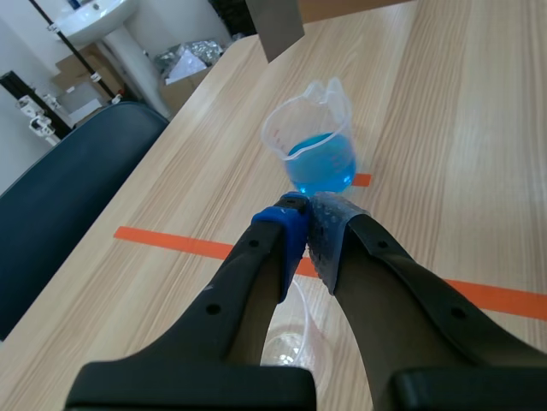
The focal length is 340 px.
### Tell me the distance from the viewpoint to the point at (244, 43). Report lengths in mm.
744 millimetres

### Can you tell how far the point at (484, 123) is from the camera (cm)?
35.8 centimetres

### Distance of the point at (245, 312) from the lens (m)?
0.068 metres

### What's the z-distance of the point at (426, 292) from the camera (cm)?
7.0 centimetres

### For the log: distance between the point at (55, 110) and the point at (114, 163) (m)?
1.419 metres

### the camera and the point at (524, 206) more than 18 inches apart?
no

